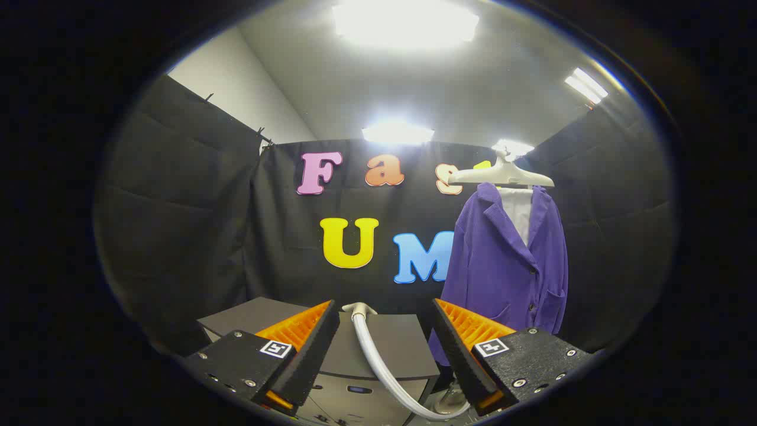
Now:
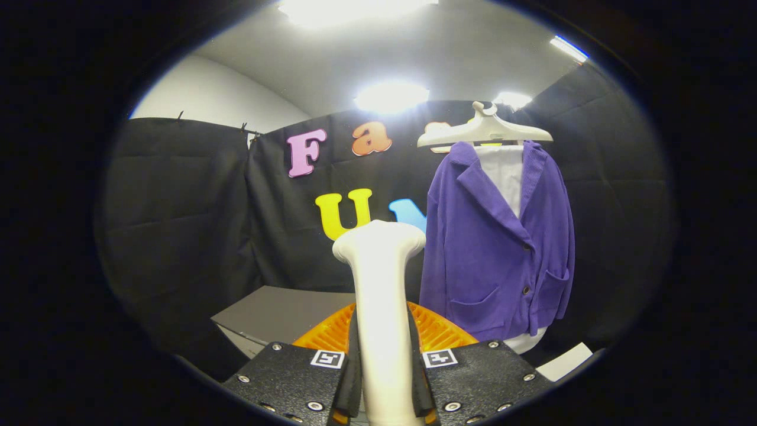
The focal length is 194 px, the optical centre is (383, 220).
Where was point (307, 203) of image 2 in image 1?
[311, 223]
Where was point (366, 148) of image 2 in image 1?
[379, 180]
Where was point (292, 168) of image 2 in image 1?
[302, 185]
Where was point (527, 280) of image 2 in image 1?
[532, 298]
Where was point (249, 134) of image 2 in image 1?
[263, 140]
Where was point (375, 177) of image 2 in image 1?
[384, 209]
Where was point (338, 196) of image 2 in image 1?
[344, 222]
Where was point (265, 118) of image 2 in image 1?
[279, 131]
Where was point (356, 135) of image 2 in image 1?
[371, 165]
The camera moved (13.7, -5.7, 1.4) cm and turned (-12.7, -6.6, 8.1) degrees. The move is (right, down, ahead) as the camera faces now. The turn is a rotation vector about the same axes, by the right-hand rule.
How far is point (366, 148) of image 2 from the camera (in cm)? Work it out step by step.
Same point in image 1: (379, 180)
Lens distortion: too large to triangulate
Depth by eye ≈ 102.1 cm
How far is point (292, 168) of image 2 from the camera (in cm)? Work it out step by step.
Same point in image 1: (302, 185)
Lens distortion: too large to triangulate
Depth by eye ≈ 100.6 cm
